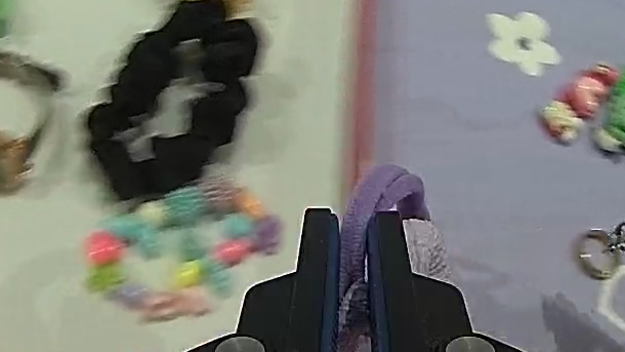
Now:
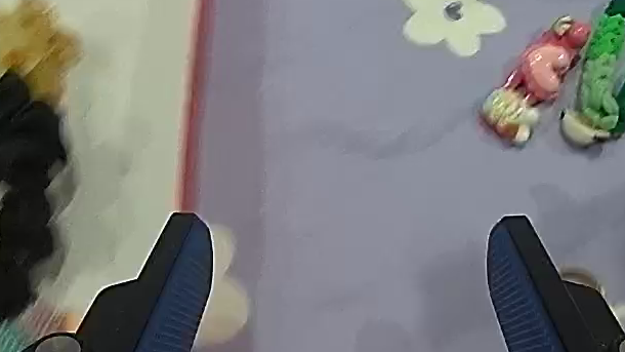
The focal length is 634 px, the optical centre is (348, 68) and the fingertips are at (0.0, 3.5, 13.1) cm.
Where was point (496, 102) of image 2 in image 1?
[552, 109]
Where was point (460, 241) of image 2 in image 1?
[526, 199]
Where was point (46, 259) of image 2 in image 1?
[225, 145]
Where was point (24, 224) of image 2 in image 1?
[226, 108]
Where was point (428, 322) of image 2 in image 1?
[508, 252]
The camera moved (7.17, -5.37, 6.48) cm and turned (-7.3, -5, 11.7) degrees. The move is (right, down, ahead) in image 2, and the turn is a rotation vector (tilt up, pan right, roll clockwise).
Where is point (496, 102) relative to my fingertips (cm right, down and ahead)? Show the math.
Same point in image 1: (552, 109)
Lens distortion: small
Without the rotation = (552, 109) rotated by (7.3, 5, -11.7) degrees = (612, -21)
Parallax in y = -21 - 102 = -123 px
Pixels from centre = -21 - 68 = -89 px
Depth = (focal length × move down - pixels from centre × move ahead) / parallax = (634 × (-5.37) - (-89) × 6.48) / (-123) = (-3404.58 - (-576.72)) / (-123) = -2827.86 / (-123) = 23.0 cm
Right of the camera = (x - centre x) × depth / focal length = (496 - 348) × 23.0 / 634 = 5.4 cm
Down from the camera = (y - centre y) × depth / focal length = (102 - 68) × 23.0 / 634 = 1.2 cm
Offset = (right, down, depth) - fingertips = (5.4, 1.2, 23.0) - (0.0, 3.5, 13.1) = (5.4, -2.3, 9.9) cm
Would the fingertips close on that exact spot? no
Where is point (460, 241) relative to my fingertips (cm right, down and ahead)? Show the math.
Same point in image 1: (526, 199)
Lens distortion: small
Without the rotation = (526, 199) rotated by (7.3, 5, -11.7) degrees = (599, 75)
Parallax in y = 75 - 241 = -166 px
Pixels from centre = 75 - 68 = 7 px
Depth = (focal length × move down - pixels from centre × move ahead) / parallax = (634 × (-5.37) - 7 × 6.48) / (-166) = (-3404.58 - 45.36) / (-166) = -3449.94 / (-166) = 20.8 cm
Right of the camera ≈ 3.8 cm
Down from the camera ≈ 5.9 cm
Offset = (right, down, depth) - fingertips = (3.8, 5.9, 20.8) - (0.0, 3.5, 13.1) = (3.8, 2.4, 7.7) cm
Would the fingertips close on that exact spot? no
